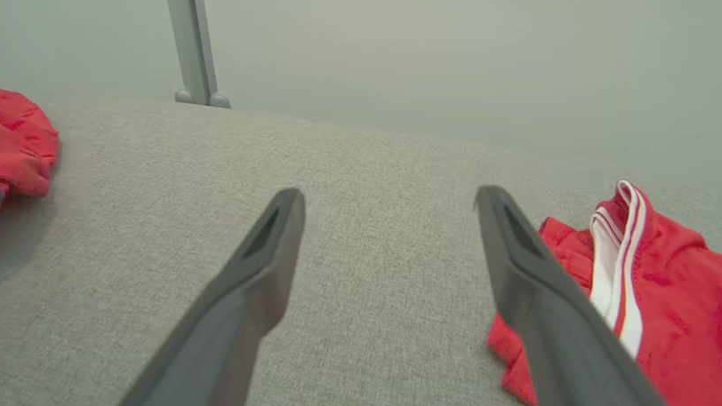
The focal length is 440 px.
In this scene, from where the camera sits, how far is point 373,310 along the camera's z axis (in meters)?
0.243

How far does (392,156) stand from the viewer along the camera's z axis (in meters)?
0.388

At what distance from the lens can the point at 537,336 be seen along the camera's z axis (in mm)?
75

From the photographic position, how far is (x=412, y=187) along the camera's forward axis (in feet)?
1.122

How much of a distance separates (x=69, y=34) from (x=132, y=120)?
584mm

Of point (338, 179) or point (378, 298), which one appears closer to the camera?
point (378, 298)

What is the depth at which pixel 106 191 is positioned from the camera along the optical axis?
1.059 ft

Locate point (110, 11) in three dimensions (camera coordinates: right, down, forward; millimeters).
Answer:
(-460, -351, 787)

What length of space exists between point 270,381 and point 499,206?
0.159 m

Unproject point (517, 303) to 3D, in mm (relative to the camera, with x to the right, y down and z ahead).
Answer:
(29, 19, 82)

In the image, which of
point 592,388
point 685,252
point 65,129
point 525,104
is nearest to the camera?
point 592,388

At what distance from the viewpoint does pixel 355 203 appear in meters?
0.321

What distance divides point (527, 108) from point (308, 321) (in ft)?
1.837

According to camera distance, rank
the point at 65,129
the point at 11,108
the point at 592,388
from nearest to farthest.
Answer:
1. the point at 592,388
2. the point at 11,108
3. the point at 65,129

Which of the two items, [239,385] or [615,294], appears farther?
[615,294]

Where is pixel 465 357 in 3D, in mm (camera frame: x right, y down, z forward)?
(52, 76, 223)

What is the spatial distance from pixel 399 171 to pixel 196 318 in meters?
0.301

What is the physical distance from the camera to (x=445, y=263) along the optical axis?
273mm

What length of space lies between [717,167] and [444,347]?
65.5 cm

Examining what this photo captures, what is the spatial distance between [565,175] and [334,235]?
8.48 inches

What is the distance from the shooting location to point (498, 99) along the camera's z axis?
2.215 ft

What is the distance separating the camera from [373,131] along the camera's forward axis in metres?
0.432

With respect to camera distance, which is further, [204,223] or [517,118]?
[517,118]
